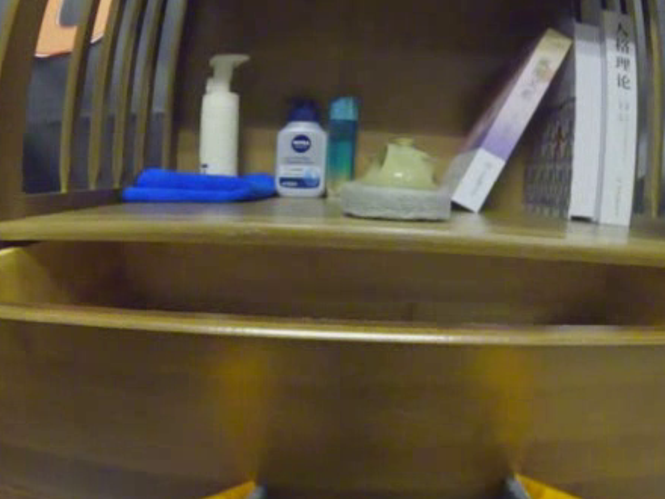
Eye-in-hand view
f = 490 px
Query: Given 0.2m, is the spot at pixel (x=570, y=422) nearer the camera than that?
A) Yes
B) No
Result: A) Yes
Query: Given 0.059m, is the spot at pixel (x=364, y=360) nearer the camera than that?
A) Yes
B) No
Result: B) No
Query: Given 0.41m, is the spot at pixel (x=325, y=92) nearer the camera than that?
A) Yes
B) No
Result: B) No
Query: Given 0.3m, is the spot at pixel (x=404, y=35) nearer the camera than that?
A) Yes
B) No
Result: B) No
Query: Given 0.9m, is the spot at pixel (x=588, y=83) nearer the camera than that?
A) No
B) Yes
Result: B) Yes
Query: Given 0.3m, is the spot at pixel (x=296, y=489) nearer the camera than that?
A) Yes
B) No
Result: A) Yes
